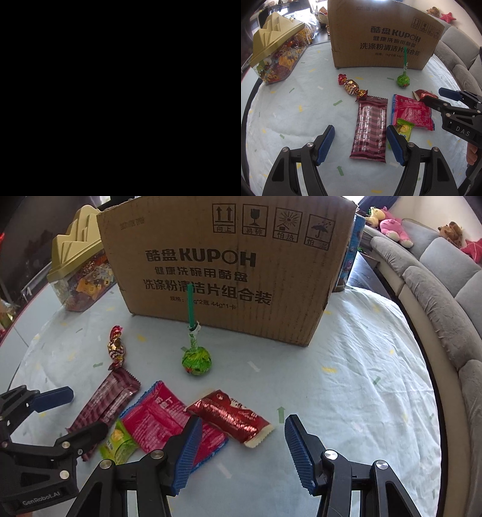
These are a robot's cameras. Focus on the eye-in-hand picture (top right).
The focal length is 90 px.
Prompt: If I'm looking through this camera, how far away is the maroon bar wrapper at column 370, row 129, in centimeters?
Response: 11.8 centimeters

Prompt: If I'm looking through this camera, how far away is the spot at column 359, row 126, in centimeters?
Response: 12.0 centimeters

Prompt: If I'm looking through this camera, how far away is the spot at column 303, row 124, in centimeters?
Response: 12.2 centimeters

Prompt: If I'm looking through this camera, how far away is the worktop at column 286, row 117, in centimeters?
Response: 12.4 centimeters

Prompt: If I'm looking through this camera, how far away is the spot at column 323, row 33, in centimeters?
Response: 34.6 centimeters

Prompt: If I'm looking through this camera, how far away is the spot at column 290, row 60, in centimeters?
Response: 17.2 centimeters

